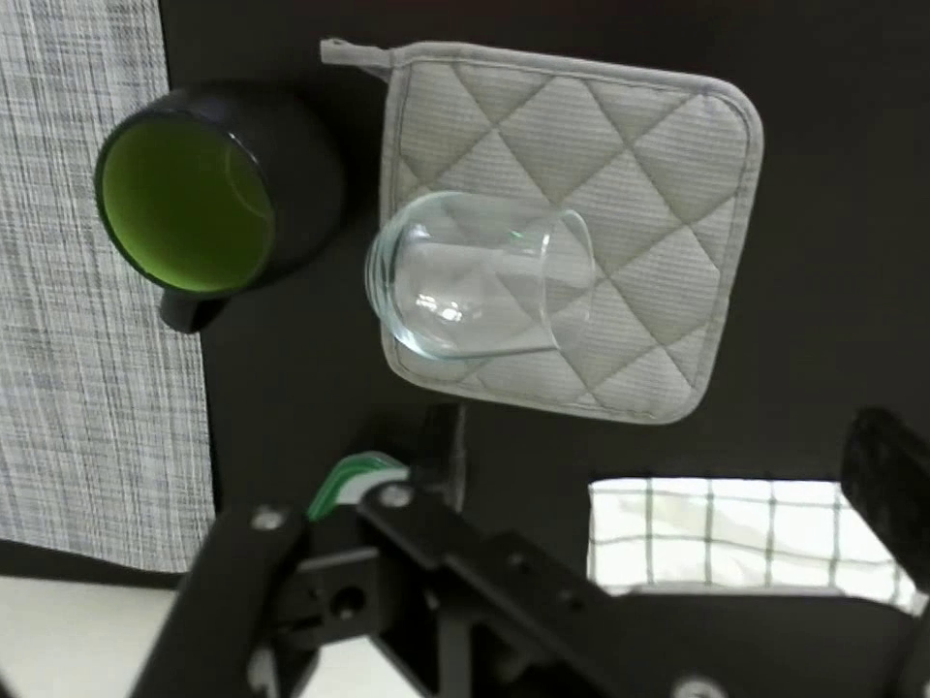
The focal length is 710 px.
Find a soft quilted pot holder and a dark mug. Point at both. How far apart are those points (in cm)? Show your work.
Soft quilted pot holder: at (629, 143), depth: about 38.8 cm
Dark mug: at (215, 214), depth: about 37.7 cm
Offset in the image plane: about 22.5 cm
Depth offset = 38.8 - 37.7 = 1.1 cm
Total distance = sqrt(offset in the image plane^2 + depth offset^2) = sqrt(22.5^2 + 1.1^2) = 22.5 cm
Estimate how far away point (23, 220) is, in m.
0.459
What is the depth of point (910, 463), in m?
0.133
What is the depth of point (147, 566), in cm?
56.3
